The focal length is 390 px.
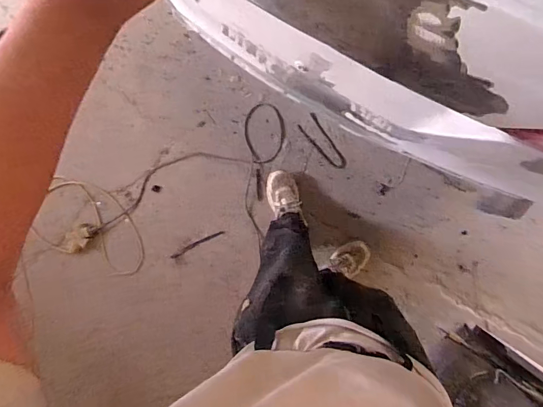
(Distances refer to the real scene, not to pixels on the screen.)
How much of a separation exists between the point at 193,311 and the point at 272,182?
1.935ft

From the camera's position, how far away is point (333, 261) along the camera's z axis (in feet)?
4.587

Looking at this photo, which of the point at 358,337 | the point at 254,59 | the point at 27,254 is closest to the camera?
the point at 358,337

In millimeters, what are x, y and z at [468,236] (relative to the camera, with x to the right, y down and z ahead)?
(721, 122, 1392)

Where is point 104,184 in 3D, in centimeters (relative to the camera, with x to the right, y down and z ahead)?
(-63.6, -7.1, 154.5)

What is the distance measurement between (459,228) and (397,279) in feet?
0.977

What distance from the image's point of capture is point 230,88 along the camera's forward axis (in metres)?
1.481

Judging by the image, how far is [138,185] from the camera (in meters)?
1.530

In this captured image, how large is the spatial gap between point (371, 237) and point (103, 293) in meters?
1.053

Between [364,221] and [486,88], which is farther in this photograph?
[364,221]

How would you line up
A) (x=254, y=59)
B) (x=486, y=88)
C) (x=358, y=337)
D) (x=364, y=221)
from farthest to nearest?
(x=364, y=221), (x=254, y=59), (x=358, y=337), (x=486, y=88)

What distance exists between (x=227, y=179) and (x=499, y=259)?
3.462 feet

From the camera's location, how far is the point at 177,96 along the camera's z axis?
1.520 metres

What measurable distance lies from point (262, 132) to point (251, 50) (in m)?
0.731

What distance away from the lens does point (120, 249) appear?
60.65 inches

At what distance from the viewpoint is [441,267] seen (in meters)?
1.419

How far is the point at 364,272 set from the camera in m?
1.392

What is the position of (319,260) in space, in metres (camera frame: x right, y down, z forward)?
(0.175, 0.204, 1.403)

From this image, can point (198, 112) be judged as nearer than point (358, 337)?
No

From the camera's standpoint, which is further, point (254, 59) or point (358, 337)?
point (254, 59)

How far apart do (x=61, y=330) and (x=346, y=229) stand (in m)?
1.145

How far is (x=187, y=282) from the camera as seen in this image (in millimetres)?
1531

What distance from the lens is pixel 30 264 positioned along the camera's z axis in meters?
1.548
